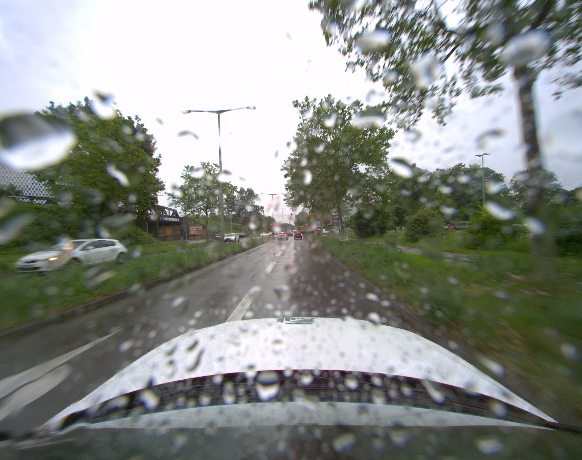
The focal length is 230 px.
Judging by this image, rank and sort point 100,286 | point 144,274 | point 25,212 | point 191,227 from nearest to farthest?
point 100,286, point 144,274, point 25,212, point 191,227

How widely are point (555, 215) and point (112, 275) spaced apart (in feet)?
54.0

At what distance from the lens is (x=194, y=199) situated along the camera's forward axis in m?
33.6

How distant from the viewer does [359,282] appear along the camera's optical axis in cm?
676

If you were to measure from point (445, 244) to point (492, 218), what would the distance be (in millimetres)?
4234

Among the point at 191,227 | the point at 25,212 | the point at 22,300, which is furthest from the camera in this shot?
the point at 191,227

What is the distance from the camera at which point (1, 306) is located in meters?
3.90

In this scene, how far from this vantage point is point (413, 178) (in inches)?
2562

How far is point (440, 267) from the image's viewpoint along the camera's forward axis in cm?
709

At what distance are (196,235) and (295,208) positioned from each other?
36.1m

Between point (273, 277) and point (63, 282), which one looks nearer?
point (63, 282)

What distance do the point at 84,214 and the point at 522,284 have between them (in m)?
36.4

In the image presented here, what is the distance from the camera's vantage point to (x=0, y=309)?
13.1 ft

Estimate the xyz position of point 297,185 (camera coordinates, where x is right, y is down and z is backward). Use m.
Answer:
(0.90, -6.44, -33.46)

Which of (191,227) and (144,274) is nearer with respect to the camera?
(144,274)

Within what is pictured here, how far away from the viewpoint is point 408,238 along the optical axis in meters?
22.8

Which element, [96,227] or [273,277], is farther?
[96,227]

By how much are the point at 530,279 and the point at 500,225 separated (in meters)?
11.9

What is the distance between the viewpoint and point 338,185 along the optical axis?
16741 millimetres

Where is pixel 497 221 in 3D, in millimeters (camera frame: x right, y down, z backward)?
(11686, -465, -12792)

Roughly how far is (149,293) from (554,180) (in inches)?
4367

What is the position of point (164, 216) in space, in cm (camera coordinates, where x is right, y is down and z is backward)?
(-3263, -335, -5909)

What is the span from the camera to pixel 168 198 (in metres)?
34.0
